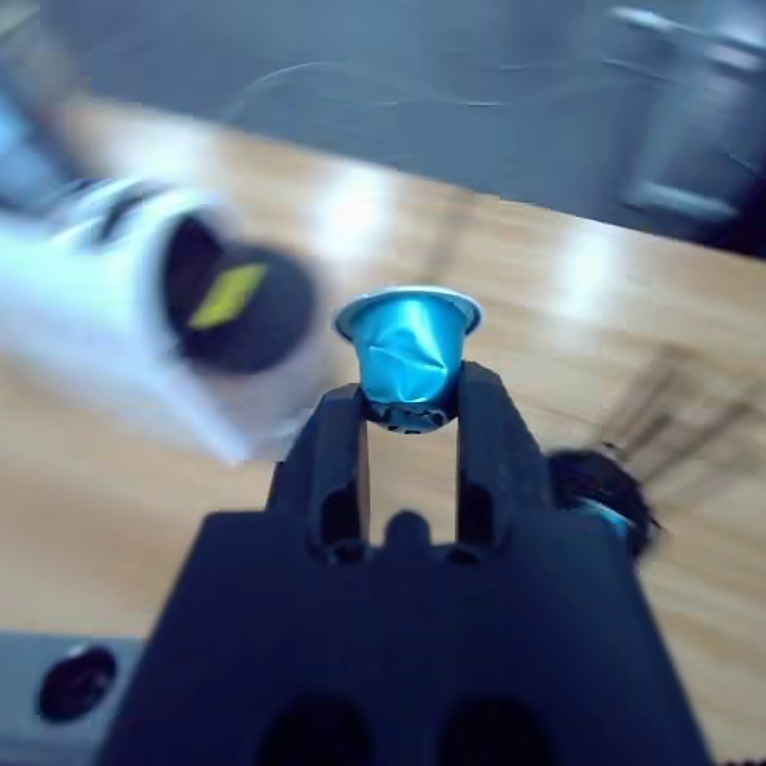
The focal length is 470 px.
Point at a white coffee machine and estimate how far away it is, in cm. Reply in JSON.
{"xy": [80, 311], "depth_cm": 24.4}
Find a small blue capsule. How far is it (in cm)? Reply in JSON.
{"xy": [409, 359], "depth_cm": 10.4}
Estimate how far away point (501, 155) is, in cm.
181.3
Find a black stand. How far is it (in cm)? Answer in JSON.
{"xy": [600, 487], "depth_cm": 39.0}
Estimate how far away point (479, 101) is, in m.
1.982
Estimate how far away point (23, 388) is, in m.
0.441
